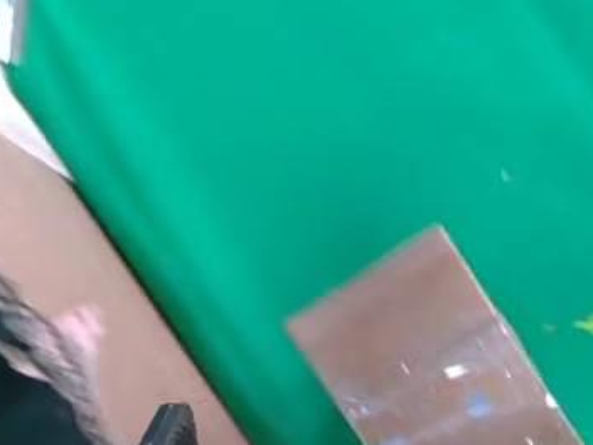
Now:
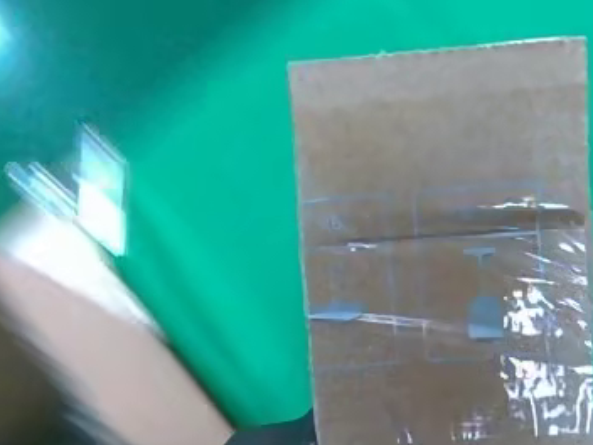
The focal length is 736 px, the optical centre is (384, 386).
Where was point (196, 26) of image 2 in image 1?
out of view
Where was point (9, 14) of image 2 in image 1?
out of view
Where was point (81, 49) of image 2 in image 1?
out of view
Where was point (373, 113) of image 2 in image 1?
out of view
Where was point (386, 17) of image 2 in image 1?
out of view
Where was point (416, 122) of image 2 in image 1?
out of view
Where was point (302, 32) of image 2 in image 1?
out of view
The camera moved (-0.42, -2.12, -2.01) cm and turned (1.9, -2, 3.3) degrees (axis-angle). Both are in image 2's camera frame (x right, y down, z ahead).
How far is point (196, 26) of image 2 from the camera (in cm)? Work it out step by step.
In image 1: out of view, so can't triangulate
Depth ≈ 45.2 cm
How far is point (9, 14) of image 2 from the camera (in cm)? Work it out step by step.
In image 1: out of view, so can't triangulate
Depth ≈ 45.3 cm
